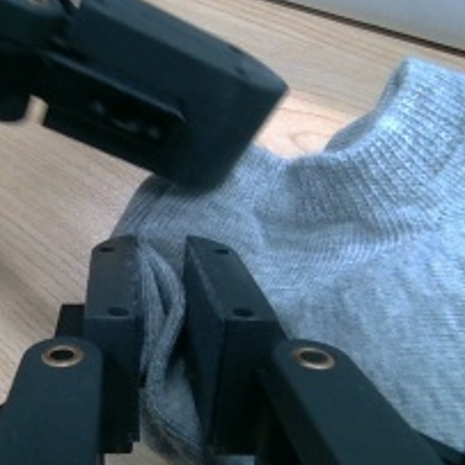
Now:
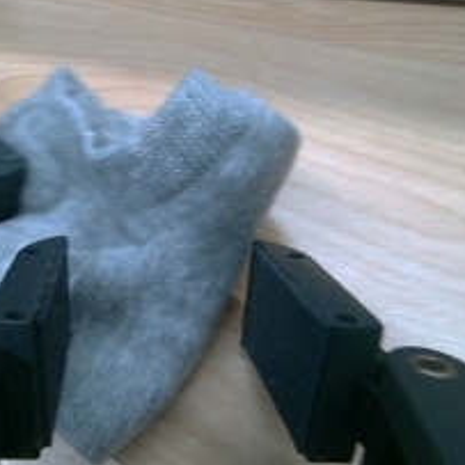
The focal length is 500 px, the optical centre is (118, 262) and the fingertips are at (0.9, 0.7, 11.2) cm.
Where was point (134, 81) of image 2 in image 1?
[324, 110]
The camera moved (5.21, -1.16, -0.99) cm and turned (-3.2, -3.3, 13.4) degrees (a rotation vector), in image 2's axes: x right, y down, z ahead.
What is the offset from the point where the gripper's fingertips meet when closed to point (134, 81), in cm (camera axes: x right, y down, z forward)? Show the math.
Match in image 1: (324, 110)
Lens distortion: small
Corrected for the turn = (324, 110) rotated by (3.2, 3.3, -13.4) degrees = (317, 26)
Shift in x = 317 - 134 = 183 px
Pixels from centre = 317 - 118 = 199 px
Depth = (focal length * move right - pixels from centre * move ahead) / shift = (500 * 5.21 - 199 * (-0.99)) / 183 = (2605 - (-197.01)) / 183 = 2802.01 / 183 = 15.3 cm
Right of the camera = (x - centre x) * depth / focal length = (134 - 118) * 15.3 / 500 = 0.5 cm
Down from the camera = (y - centre y) * depth / focal length = (81 - 262) * 15.3 / 500 = -5.5 cm
Offset = (right, down, depth) - fingertips = (0.5, -5.5, 15.3) - (0.9, 0.7, 11.2) = (-0.4, -6.2, 4.1) cm
Between the fingers? no
